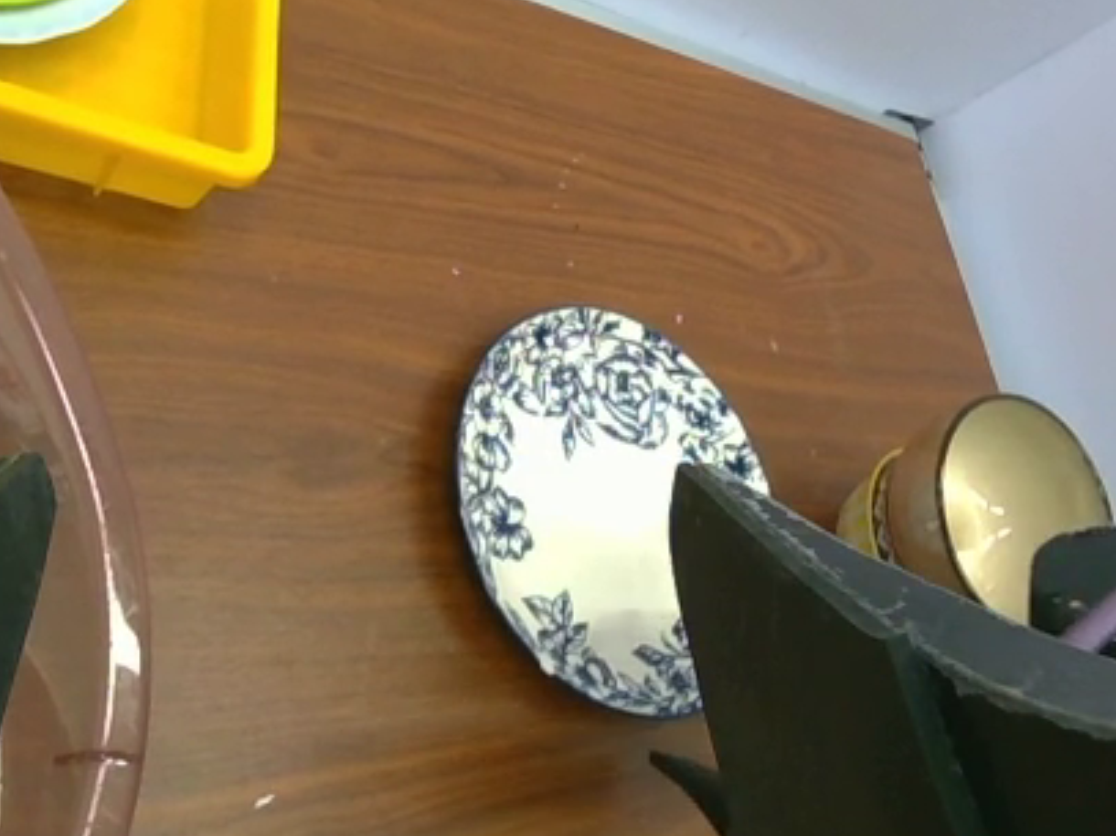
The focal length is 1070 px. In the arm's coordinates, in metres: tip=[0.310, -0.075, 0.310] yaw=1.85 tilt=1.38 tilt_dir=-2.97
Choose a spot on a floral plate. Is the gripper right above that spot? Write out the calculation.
Floral plate: at (582, 418)
Where the gripper would land: (79, 662)
Error right in the picture ≈ 0.281 m
Error up in the picture ≈ 0.177 m
Picture right, in the arm's axes = (cos(yaw), sin(yaw)) = (cos(1.85), sin(1.85)) = (-0.276, 0.961)
Picture up, in the arm's axes = (-sin(yaw), cos(yaw)) = (-0.961, -0.276)
Move = error right × picture right + error up × picture up = 0.281 × (-0.276, 0.961) + 0.177 × (-0.961, -0.276) = (-0.248, 0.221) m
Target = tip + move = (0.310, -0.075) + (-0.248, 0.221) = (0.062, 0.146) m
Distance to move = √((-0.248)² + 0.221²) = 0.332 m
Lined up (within 0.02 m)? 0.332 ≥ 0.02, so no
